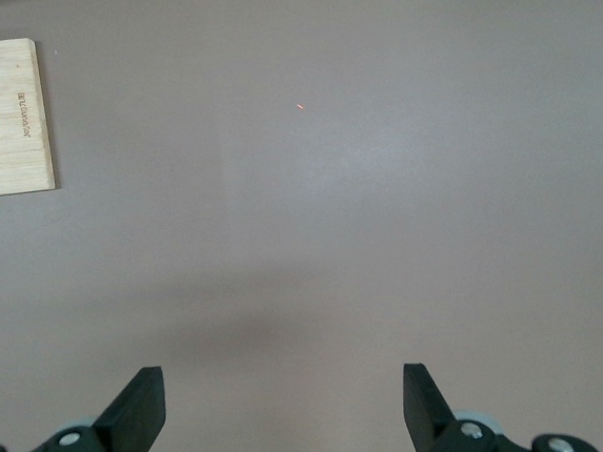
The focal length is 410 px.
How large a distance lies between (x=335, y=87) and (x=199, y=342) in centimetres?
47.5

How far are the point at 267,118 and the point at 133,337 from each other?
428 mm

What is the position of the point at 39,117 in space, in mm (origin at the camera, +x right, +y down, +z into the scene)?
(-423, -176, 661)

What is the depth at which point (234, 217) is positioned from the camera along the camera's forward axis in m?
0.670

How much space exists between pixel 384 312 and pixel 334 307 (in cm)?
8.5

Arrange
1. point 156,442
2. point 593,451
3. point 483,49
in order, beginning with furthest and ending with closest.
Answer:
point 156,442 → point 483,49 → point 593,451

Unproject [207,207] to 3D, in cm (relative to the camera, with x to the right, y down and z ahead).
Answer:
(-15.3, -3.0, 67.0)

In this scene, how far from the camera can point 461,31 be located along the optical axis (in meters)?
0.646

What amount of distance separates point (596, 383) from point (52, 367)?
921 millimetres

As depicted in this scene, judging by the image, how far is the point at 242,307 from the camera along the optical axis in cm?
67.8

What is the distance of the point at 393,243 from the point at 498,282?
18.9cm

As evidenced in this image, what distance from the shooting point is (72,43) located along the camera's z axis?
2.159 ft

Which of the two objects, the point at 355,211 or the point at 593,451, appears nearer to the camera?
the point at 593,451

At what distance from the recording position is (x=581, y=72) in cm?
64.7

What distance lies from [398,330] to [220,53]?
0.540m

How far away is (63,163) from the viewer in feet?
2.197

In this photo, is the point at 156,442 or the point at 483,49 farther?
the point at 156,442

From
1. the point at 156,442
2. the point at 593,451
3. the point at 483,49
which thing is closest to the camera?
the point at 593,451

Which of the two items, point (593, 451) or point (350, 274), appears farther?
point (350, 274)

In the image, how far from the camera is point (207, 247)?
2.209 ft

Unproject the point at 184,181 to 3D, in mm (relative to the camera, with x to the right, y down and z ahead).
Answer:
(-190, -73, 668)

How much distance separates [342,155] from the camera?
0.661 m

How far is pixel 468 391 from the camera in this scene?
680 millimetres
